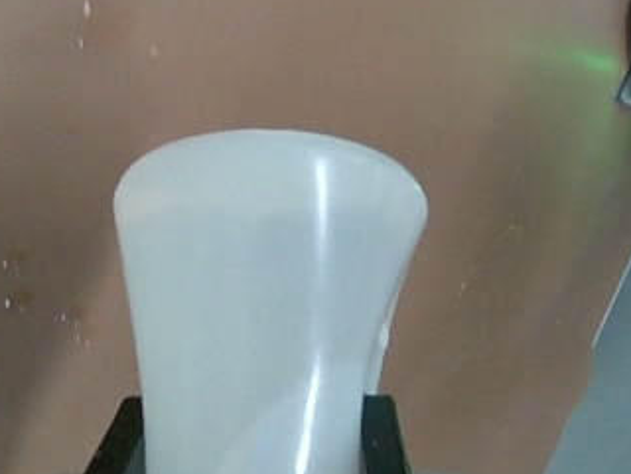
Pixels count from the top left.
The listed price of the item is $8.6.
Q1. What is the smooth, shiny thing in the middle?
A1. It is a whitish plastic container, perhaps a bottle or cup.

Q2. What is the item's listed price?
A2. The item's listed price is $8.6.

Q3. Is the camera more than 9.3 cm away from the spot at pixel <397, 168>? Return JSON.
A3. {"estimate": true}

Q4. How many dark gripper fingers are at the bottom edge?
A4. Two fingers.

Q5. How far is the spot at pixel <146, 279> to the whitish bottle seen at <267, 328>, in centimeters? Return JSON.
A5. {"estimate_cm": 3}

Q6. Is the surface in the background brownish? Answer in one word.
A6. Yes

